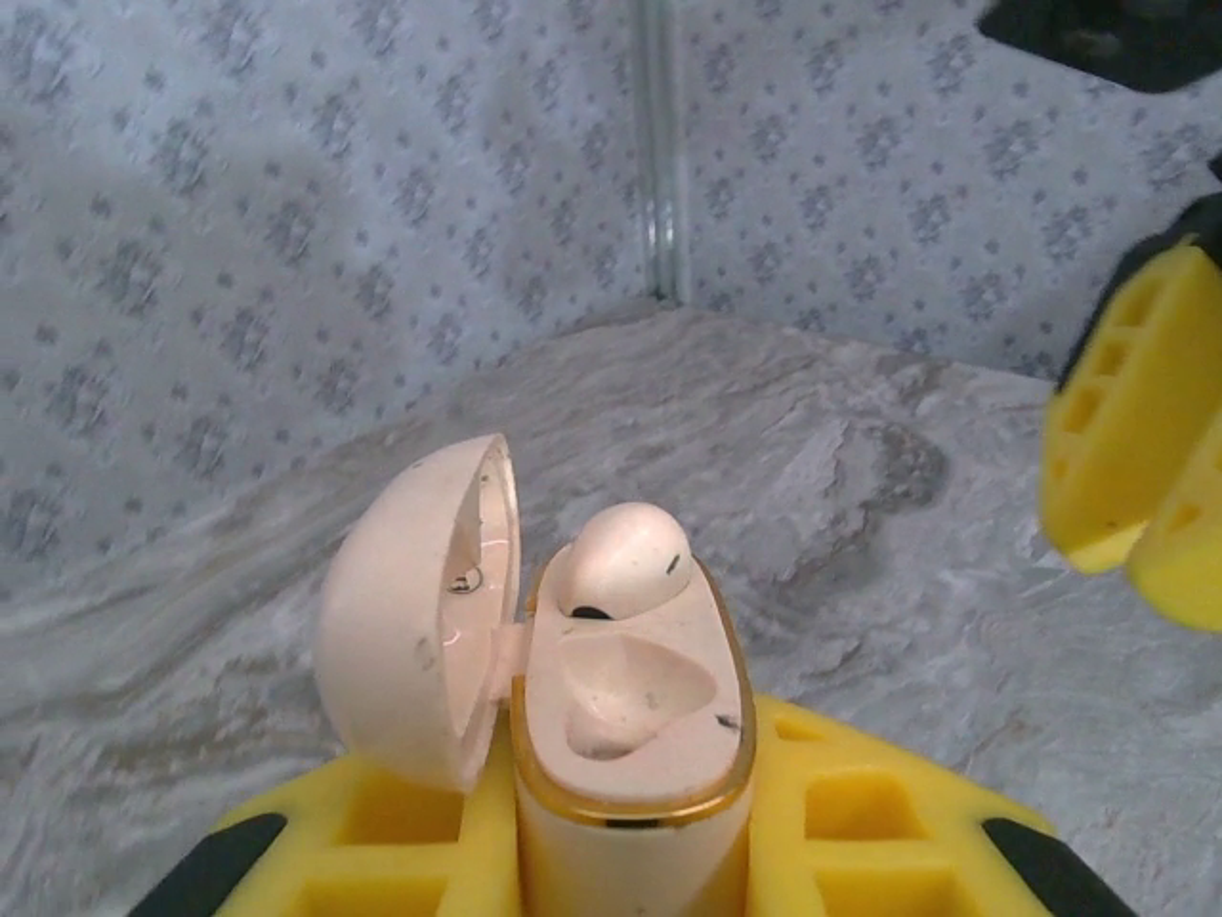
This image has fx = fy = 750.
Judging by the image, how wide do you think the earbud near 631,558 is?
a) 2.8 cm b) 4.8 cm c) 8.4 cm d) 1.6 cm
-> d)
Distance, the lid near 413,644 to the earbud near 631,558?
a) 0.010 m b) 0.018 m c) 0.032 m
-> c)
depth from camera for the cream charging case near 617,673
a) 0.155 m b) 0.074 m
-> b)
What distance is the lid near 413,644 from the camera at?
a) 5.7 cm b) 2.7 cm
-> a)
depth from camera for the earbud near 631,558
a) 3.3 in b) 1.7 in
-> a)
